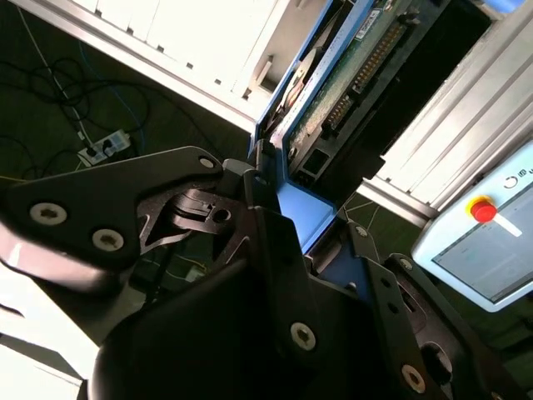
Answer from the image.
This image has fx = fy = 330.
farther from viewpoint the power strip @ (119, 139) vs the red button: power strip
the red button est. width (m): 0.031
